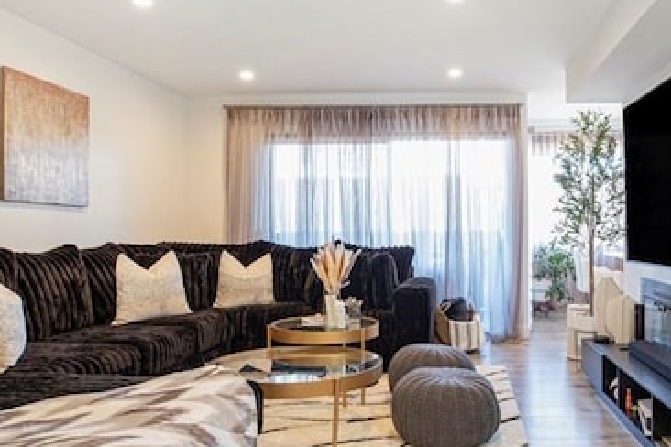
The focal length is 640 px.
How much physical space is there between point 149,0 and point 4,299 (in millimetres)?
1841

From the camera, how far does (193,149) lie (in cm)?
659

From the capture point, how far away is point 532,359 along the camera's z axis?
205 inches

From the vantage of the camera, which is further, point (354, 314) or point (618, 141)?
point (618, 141)

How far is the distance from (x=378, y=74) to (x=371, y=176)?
1142 mm

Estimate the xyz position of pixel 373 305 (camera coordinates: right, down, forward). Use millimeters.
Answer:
(308, 643, 5096)

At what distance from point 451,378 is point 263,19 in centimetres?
248

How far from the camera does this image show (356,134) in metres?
6.29

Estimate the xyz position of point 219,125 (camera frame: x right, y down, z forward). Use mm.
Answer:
(-1167, -1003, 6530)

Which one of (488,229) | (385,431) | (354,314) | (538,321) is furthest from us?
(538,321)

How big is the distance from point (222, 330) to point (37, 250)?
4.32 ft

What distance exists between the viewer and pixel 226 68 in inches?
213

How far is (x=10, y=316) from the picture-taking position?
9.94 feet

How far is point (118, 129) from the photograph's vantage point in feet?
17.5

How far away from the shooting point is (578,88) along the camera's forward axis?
15.6 feet

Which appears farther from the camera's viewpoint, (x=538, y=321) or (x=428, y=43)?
(x=538, y=321)

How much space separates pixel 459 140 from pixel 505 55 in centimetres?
146

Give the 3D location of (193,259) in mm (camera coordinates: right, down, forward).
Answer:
(-1106, 273, 5133)

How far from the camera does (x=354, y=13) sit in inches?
154

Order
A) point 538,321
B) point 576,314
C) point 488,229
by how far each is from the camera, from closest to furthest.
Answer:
point 576,314, point 488,229, point 538,321

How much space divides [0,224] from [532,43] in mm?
3686

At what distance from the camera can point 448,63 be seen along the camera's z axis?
508cm

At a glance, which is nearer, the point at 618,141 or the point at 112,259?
the point at 112,259
